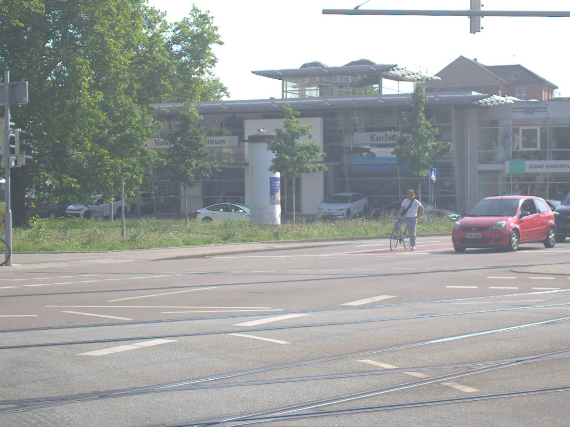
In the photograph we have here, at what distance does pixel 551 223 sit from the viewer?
3300 centimetres

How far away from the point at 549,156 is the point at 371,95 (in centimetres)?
1170

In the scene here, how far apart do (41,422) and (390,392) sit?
108 inches

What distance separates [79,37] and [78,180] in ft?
28.8

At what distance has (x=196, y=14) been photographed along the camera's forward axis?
57.2 m

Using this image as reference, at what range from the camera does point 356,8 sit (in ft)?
100

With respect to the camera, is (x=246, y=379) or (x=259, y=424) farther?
(x=246, y=379)

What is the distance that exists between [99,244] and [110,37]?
21.8m

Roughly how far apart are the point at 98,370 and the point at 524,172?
68852 mm

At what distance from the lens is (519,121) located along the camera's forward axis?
75790 millimetres

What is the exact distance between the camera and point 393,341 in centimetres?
1216

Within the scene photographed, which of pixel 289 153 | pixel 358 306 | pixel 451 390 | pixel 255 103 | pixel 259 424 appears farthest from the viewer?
pixel 255 103

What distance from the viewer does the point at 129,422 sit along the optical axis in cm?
800

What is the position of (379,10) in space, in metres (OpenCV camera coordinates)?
(2.35, -5.01, 30.28)

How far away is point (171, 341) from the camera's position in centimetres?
1235

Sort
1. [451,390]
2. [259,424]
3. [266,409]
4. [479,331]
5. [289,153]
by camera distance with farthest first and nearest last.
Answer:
[289,153], [479,331], [451,390], [266,409], [259,424]

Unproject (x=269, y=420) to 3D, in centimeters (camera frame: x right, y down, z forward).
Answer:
(-11, 137, 815)

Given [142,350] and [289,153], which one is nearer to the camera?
[142,350]

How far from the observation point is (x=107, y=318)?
48.0 ft

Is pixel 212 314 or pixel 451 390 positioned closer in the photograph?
pixel 451 390

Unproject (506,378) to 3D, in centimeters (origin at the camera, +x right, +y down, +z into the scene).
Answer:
(180, 133, 992)

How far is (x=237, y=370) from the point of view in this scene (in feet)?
34.1

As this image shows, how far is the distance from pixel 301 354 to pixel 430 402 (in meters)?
2.67
